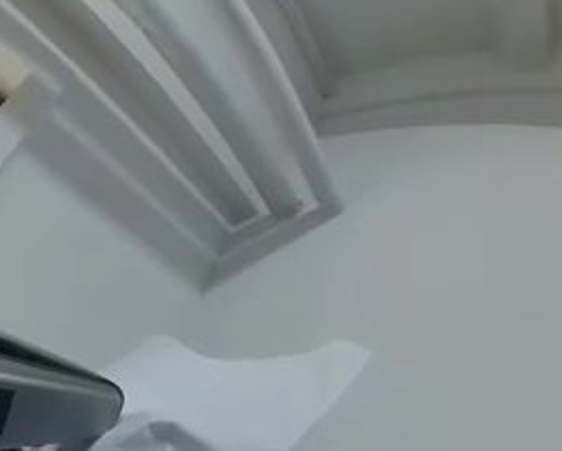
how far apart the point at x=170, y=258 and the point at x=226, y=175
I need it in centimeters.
The point at x=170, y=258 and the point at x=226, y=175 are 44.3 centimeters apart.
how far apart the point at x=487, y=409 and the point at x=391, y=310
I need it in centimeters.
The point at x=487, y=409 and the point at x=391, y=310 are 39.7 centimeters apart.
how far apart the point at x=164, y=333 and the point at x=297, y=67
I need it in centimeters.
The point at x=164, y=333 and the point at x=297, y=67 are 165.7 centimeters apart.
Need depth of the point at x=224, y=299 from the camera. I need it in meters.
Seen from the camera, the point at x=224, y=299 lies at a depth of 1.339 meters.
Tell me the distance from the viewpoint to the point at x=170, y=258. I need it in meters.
The point at x=170, y=258 appears at a camera distance of 1.308 meters.
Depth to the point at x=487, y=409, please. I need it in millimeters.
The point at x=487, y=409 is at a depth of 691 millimeters.
